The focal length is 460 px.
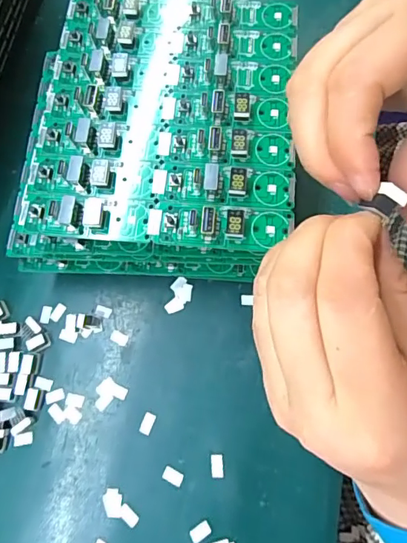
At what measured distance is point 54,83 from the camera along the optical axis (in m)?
0.24

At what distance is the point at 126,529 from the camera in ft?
0.99

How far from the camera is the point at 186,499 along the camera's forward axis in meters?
0.30

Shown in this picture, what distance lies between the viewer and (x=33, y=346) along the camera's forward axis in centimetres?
31.5

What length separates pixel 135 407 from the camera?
0.32 meters

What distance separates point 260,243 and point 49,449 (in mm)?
194

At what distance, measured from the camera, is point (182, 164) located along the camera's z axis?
0.23 metres

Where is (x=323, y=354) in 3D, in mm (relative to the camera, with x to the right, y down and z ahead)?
(35, 22, 140)

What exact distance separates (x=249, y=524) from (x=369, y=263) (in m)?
0.22

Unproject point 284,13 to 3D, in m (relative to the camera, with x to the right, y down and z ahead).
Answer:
(0.048, -0.152, 0.243)

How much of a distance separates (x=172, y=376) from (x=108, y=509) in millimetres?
81

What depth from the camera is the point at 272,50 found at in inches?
9.43

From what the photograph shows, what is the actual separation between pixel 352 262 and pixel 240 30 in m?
0.17

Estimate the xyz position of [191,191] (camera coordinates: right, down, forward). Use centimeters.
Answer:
(-0.6, -4.3, 23.0)

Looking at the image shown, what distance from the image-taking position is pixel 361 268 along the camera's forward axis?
0.444 ft

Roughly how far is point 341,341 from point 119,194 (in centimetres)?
14.0

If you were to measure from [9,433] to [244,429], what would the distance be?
14.7cm

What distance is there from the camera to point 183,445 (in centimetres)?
30.9
